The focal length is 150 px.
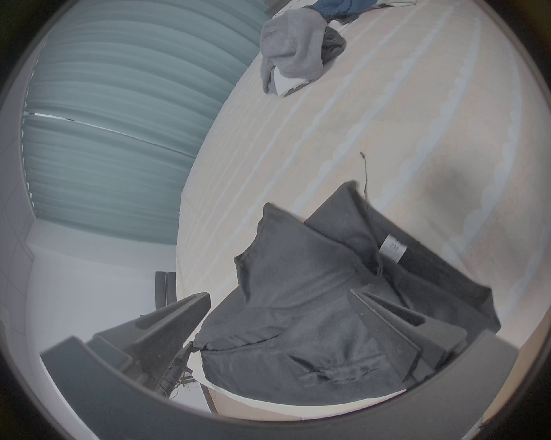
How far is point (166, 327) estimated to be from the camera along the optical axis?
0.046 metres

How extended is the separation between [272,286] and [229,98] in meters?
1.143

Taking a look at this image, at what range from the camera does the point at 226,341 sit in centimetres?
25.7

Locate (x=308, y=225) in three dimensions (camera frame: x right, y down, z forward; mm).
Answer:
(38, 7, 170)

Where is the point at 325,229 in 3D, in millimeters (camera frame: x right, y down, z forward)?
(53, 10, 153)

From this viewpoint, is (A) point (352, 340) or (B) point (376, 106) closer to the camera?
(A) point (352, 340)

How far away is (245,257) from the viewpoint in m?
0.258

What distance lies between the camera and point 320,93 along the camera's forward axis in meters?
0.204

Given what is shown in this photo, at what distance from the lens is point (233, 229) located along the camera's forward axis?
32.8cm

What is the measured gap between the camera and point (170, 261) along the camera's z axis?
204.9 cm

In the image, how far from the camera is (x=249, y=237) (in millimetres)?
275

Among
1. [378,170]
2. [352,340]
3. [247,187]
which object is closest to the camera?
[352,340]

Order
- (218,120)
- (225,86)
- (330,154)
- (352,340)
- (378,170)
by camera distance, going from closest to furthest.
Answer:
(352,340)
(378,170)
(330,154)
(218,120)
(225,86)

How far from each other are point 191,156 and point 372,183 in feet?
5.377

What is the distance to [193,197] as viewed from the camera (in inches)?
31.08

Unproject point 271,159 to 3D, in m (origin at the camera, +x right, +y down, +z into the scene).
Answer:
(-0.007, -0.115, 0.272)

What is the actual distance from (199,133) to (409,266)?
1620mm

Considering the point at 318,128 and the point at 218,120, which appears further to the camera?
the point at 218,120

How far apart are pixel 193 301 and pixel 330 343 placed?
137 mm

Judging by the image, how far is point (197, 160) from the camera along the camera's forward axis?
103.4cm

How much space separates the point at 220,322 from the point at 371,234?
0.340 meters

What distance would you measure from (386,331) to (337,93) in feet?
0.936

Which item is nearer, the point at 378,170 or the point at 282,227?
the point at 378,170
